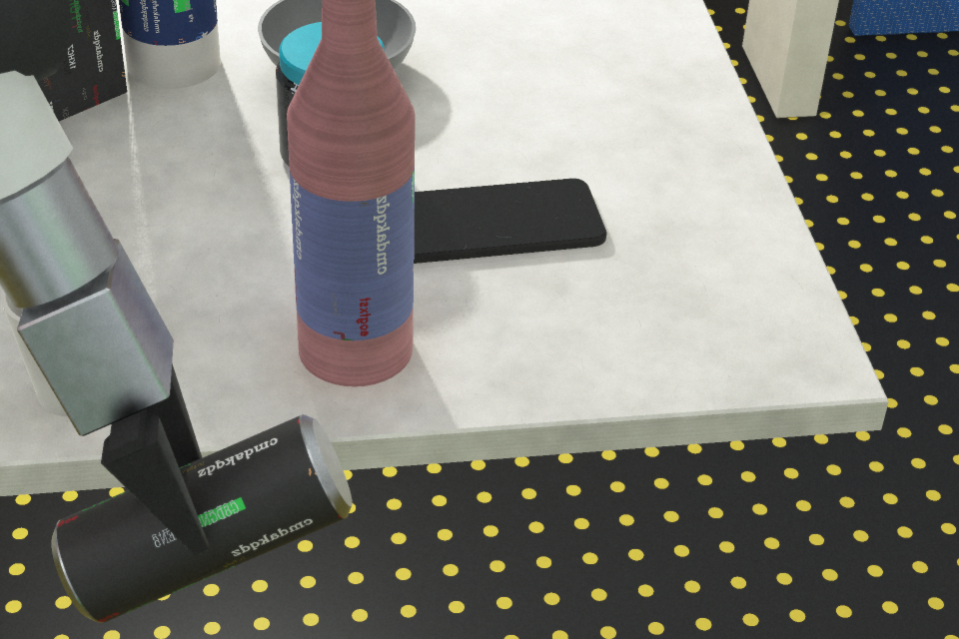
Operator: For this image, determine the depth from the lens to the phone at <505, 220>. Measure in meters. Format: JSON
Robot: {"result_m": 1.22}
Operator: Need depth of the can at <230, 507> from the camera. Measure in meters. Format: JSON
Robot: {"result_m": 0.77}
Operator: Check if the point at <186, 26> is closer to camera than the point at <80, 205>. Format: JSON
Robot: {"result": false}
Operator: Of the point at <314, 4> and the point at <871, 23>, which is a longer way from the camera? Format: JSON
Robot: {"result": "point at <871, 23>"}
